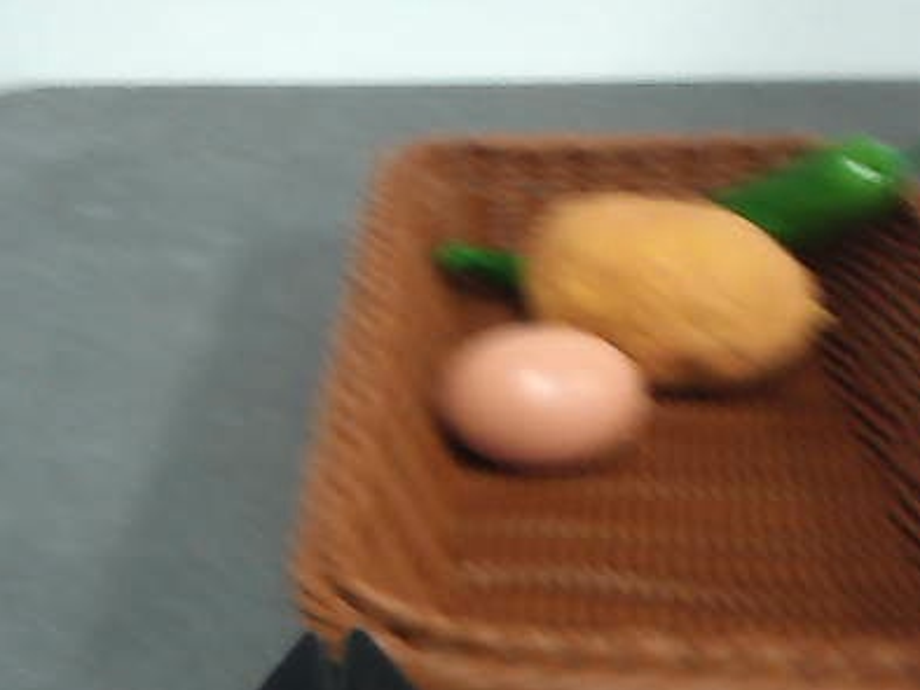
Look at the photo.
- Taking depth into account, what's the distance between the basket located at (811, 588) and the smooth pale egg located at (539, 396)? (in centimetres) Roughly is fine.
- around 9cm
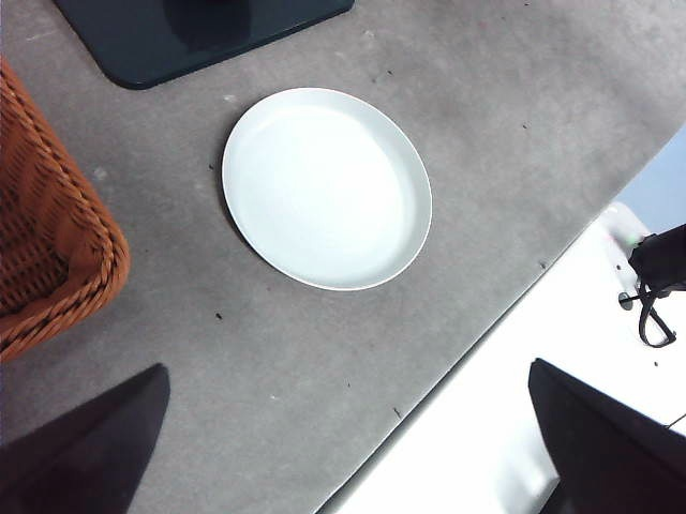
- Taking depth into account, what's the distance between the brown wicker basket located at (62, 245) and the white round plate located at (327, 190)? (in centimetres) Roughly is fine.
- around 21cm
